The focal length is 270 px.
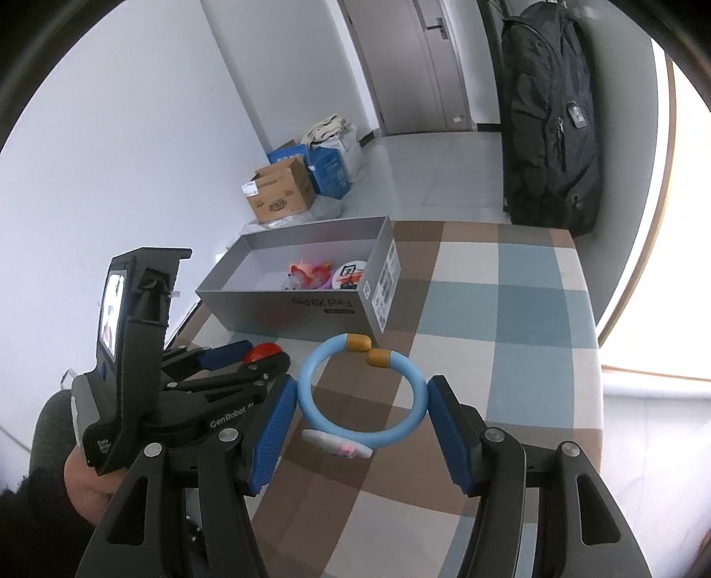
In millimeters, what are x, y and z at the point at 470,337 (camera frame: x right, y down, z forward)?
(81, 21, 195)

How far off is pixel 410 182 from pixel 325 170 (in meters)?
0.462

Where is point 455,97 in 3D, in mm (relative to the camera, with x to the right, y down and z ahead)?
(754, -1726, 1648)

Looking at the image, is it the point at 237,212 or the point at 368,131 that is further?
the point at 368,131

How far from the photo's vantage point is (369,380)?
0.196 metres

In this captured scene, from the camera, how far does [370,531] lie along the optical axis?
0.122m

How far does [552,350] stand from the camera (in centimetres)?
16.3

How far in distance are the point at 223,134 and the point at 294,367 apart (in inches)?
48.45

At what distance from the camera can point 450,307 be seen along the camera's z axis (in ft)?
0.725

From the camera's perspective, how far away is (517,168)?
14.08 inches

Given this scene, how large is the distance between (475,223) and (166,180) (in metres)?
1.085

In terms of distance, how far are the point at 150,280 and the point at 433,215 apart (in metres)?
1.126

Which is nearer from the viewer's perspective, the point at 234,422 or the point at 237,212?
the point at 234,422

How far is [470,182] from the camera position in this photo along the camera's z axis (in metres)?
1.213

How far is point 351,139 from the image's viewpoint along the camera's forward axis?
1.351 metres

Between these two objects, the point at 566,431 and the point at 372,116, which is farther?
the point at 372,116

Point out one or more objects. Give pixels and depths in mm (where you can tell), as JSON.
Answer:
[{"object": "black backpack", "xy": [551, 125], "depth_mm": 243}, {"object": "light blue ring bracelet", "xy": [309, 378]}, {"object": "grey box", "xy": [285, 307], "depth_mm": 207}]

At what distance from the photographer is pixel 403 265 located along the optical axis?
27.3 centimetres
